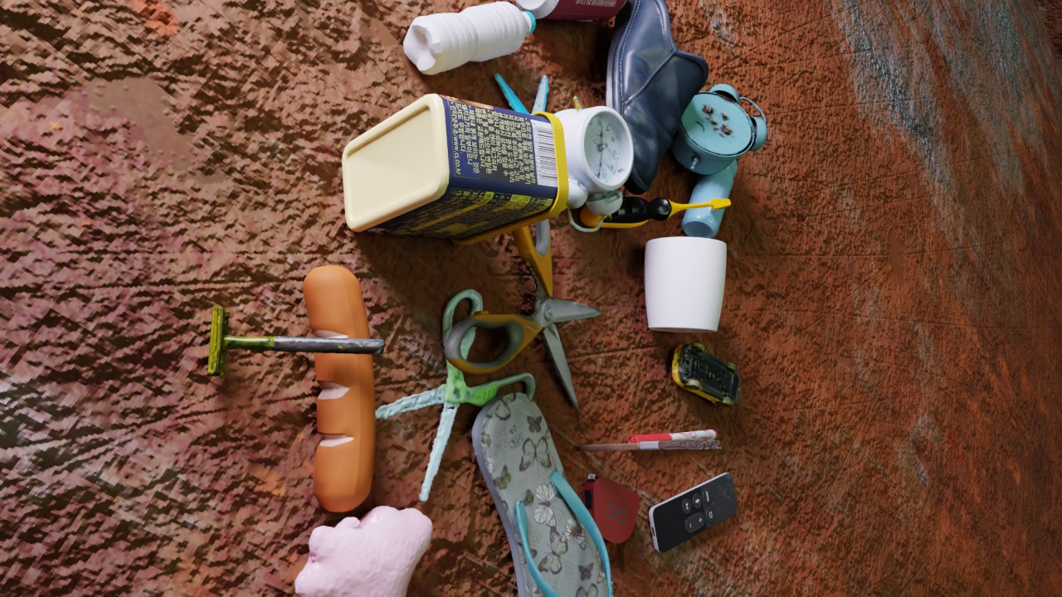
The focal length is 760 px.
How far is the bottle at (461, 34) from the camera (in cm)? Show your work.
Opposite edges: (403, 49), (534, 24)
True size across the line of sight ~ 11.2 cm
Size in the image = sqrt((534 - 403)**2 + (49 - 24)**2) = 133 px
Depth = focal length * true size / size in the image = 760 * 11.2 / 133 = 64.0 cm
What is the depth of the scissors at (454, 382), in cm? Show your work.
Opposite edges: (418, 497), (534, 381)
True size across the line of sight ~ 12.8 cm
Size in the image = sqrt((534 - 418)**2 + (497 - 381)**2) = 164 px
Depth = focal length * true size / size in the image = 760 * 12.8 / 164 = 59.3 cm
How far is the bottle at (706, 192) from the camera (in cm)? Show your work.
Opposite edges: (736, 159), (709, 238)
True size across the line of sight ~ 9.5 cm
Size in the image = sqrt((736 - 709)**2 + (238 - 159)**2) = 83 px
Depth = focal length * true size / size in the image = 760 * 9.5 / 83 = 87.0 cm
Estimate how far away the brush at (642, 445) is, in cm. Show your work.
Opposite edges: (579, 447), (721, 444)
True size across the line of sight ~ 11.8 cm
Size in the image = sqrt((721 - 579)**2 + (447 - 444)**2) = 142 px
Depth = focal length * true size / size in the image = 760 * 11.8 / 142 = 63.2 cm
